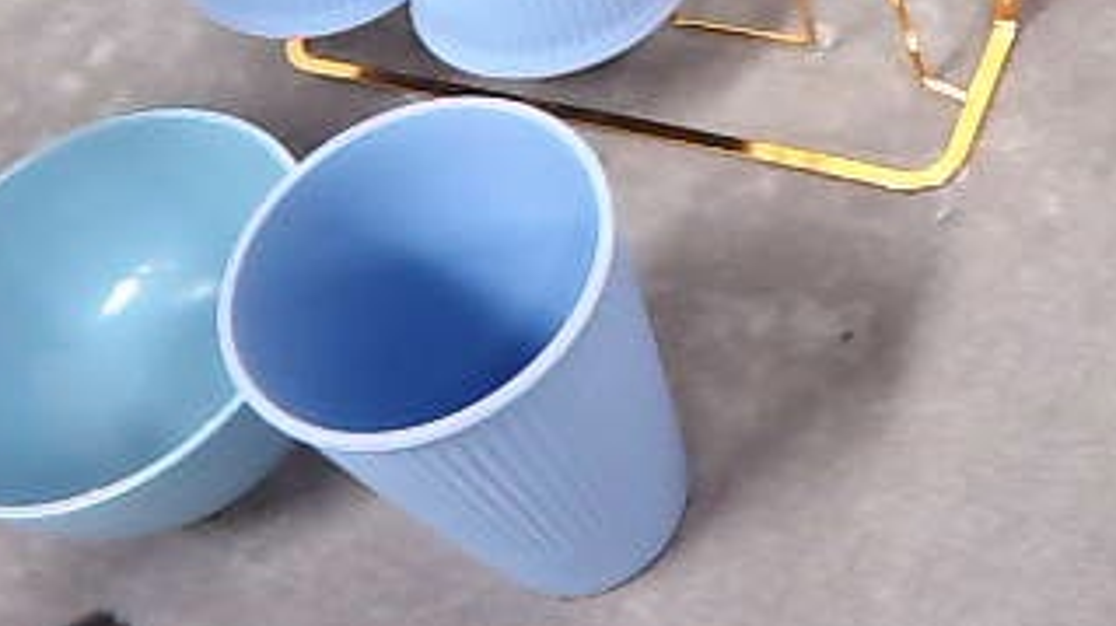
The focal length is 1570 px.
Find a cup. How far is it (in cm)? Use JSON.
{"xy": [460, 340], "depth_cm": 37.2}
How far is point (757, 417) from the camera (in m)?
0.396
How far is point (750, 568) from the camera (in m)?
0.374
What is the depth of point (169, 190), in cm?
43.9
